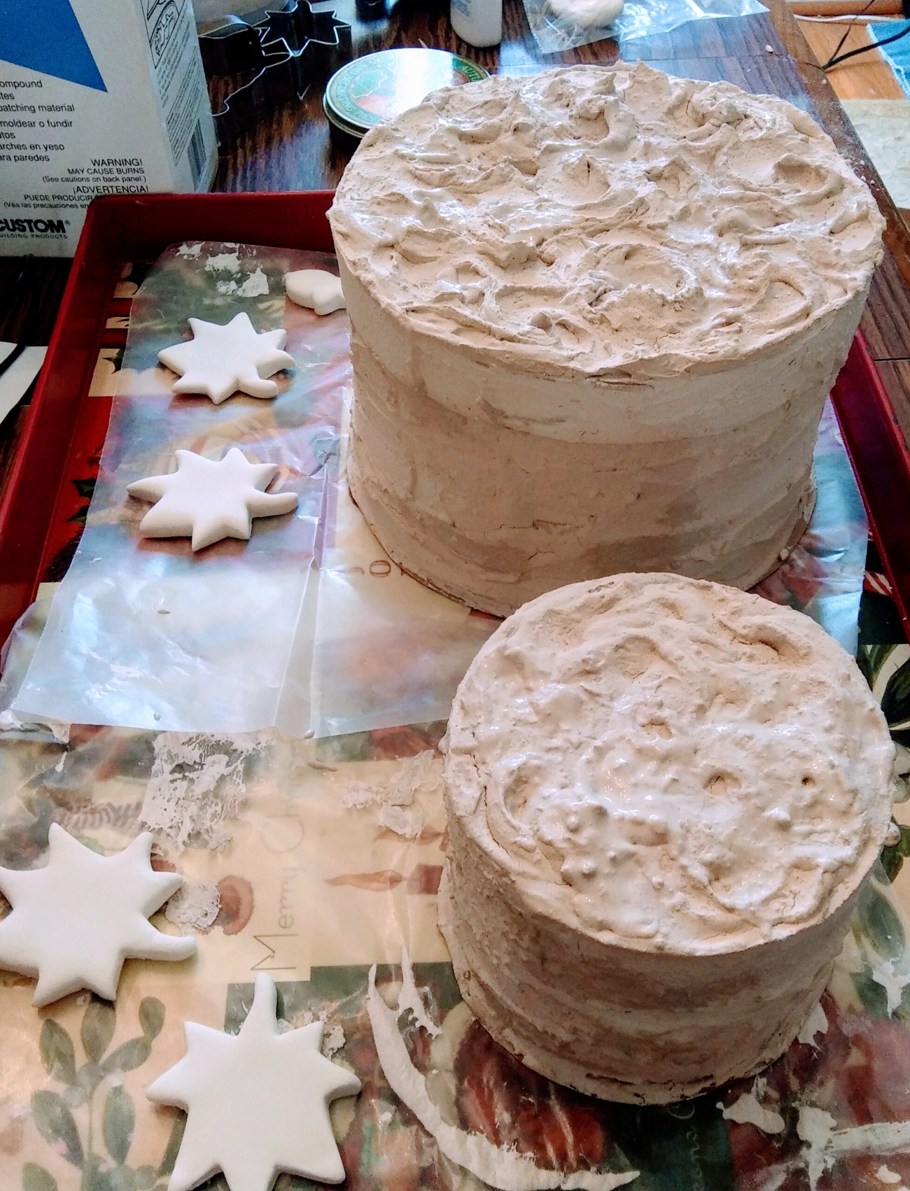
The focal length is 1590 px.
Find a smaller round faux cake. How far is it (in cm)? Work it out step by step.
Location: (658, 832)
Endpoints: (607, 1096), (704, 581)
Size in pixels = sqrt((704 - 607)^2 + (1096 - 581)^2) = 524 px
Actual size ≈ 17.5 cm
Depth = focal length * actual size / size in pixels = 1590 * 17.5 / 524 = 53.1 cm
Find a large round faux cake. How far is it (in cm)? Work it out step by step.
Location: (597, 325)
Endpoints: (397, 558), (783, 101)
Size in pixels = sqrt((783 - 397)^2 + (558 - 101)^2) = 598 px
Actual size ≈ 23.8 cm
Depth = focal length * actual size / size in pixels = 1590 * 23.8 / 598 = 63.3 cm
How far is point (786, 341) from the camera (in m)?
0.590
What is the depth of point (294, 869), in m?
0.613
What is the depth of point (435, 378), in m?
0.608
